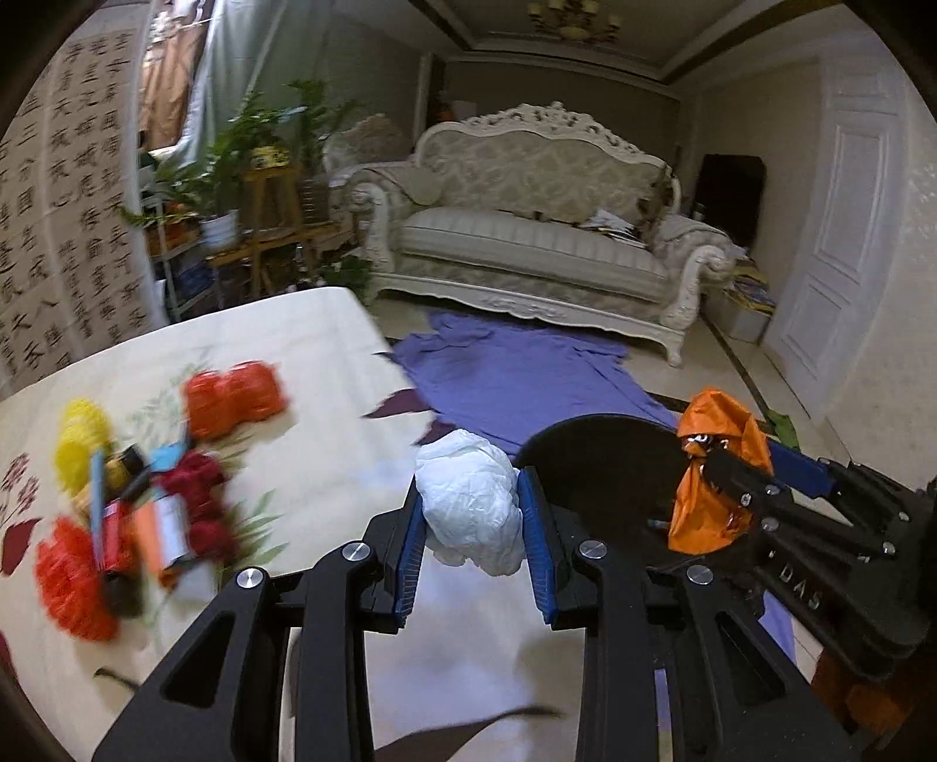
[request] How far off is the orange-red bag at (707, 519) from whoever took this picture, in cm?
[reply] Approximately 14.6 cm.
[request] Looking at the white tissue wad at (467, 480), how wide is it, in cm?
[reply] Somewhere near 2.9 cm.
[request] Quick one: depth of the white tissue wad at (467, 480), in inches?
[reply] Its depth is about 4.2 in.
